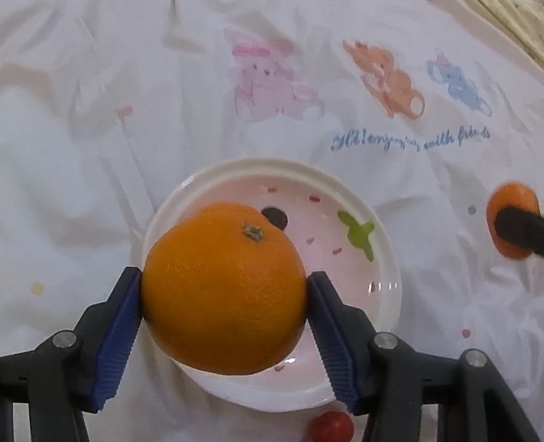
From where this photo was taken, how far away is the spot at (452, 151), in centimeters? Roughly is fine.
36 centimeters
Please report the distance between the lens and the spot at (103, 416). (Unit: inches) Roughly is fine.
6 inches
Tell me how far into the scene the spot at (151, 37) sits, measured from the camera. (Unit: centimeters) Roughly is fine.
31 centimeters
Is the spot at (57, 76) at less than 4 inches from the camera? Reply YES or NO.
NO
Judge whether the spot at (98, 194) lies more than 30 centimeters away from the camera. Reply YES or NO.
NO
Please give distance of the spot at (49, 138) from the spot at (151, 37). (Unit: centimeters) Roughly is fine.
17 centimeters
